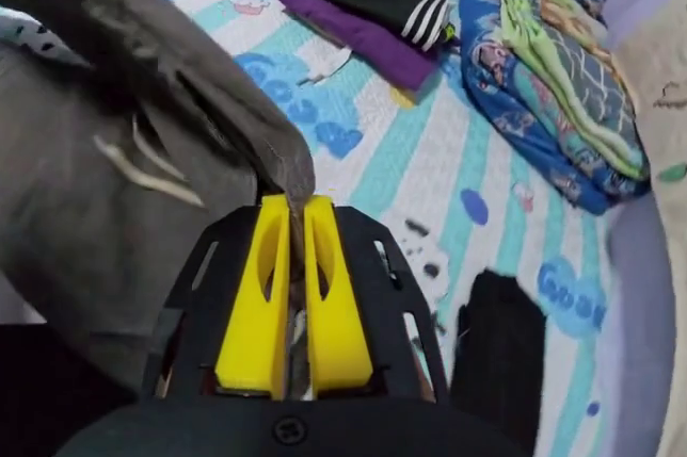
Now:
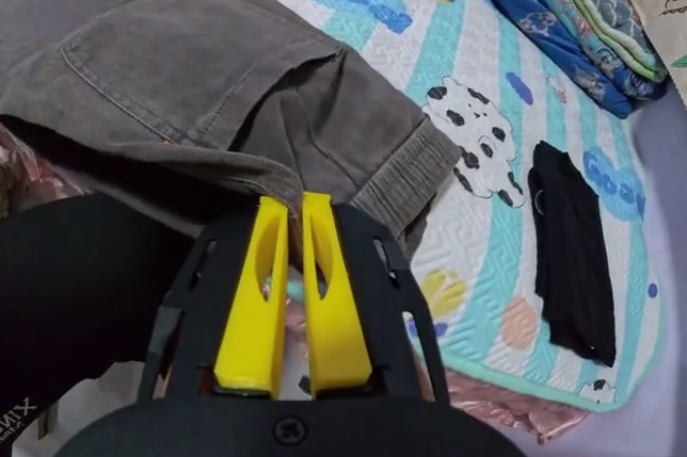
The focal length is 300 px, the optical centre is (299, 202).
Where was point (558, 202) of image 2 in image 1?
[487, 339]
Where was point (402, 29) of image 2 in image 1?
[347, 152]
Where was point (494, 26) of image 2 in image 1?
[461, 130]
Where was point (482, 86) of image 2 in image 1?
[426, 214]
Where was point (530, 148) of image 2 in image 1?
[469, 280]
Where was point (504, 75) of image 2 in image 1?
[458, 193]
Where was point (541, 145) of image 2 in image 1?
[483, 274]
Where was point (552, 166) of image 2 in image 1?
[491, 297]
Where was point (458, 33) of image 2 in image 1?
[412, 148]
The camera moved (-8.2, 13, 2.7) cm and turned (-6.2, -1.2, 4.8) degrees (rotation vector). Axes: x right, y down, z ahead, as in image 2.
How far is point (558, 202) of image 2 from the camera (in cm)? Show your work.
In image 1: (487, 339)
Lens distortion: too large to triangulate
Depth ≈ 32.2 cm
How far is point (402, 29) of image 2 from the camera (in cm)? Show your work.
In image 1: (347, 152)
Lens distortion: too large to triangulate
Depth ≈ 38.1 cm
